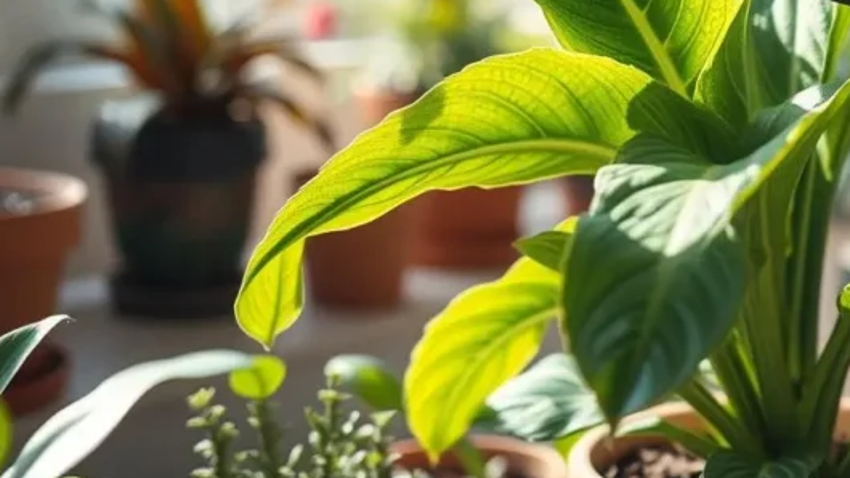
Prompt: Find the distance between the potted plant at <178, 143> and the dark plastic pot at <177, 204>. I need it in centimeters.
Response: 4.4 centimeters

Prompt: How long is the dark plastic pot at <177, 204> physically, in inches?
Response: 5.6 inches

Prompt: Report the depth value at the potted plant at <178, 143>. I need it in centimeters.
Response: 181.2 centimeters

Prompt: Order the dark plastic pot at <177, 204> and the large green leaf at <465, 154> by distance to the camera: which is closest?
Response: The large green leaf

